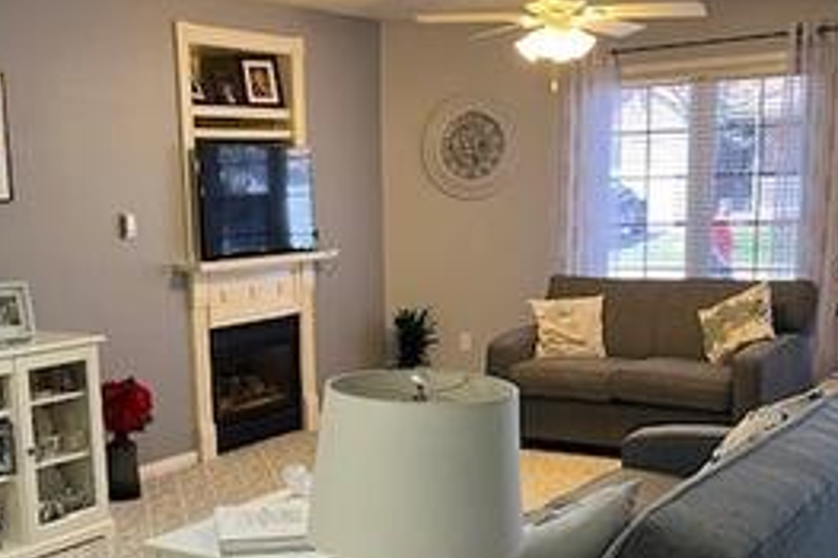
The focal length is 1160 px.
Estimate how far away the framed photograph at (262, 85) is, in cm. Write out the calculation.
Endpoints: (262, 57), (262, 106)
True span: about 26.9 cm
Span in pixels = 106 - 57 = 49 px
Distance from the camera = focal length * true span / span in pixels = 1160 * 26.9 / 49 = 636.8 cm
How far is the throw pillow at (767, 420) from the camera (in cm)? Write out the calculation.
Endpoints: (710, 456), (825, 390)
True span: about 34.0 cm
Span in pixels = sqrt((825 - 710)^2 + (456 - 390)^2) = 133 px
Distance from the camera = focal length * true span / span in pixels = 1160 * 34.0 / 133 = 296.5 cm
